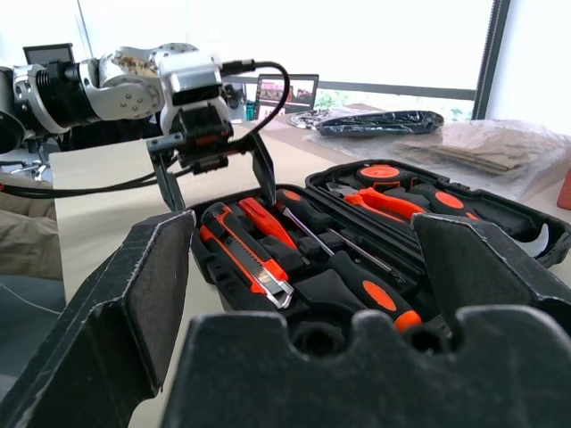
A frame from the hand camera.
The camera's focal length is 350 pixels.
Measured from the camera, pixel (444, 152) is five hundred thirty-five millimetres away.
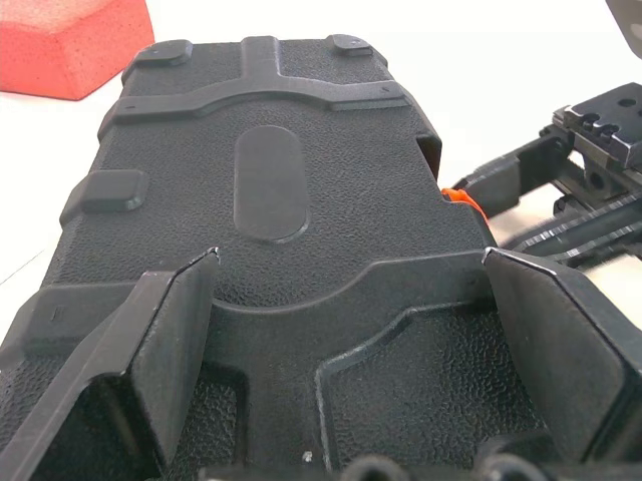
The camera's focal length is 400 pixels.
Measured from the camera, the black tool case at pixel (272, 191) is one hundred twenty-four millimetres away.
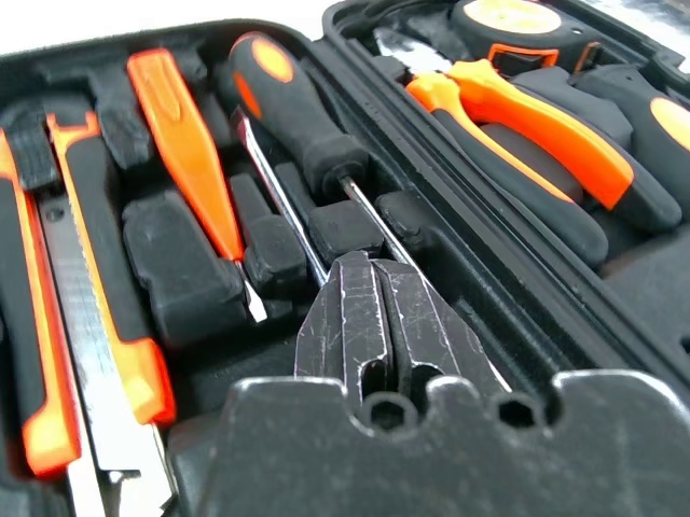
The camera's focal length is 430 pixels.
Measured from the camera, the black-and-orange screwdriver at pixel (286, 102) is one hundred fifty-five millimetres away.
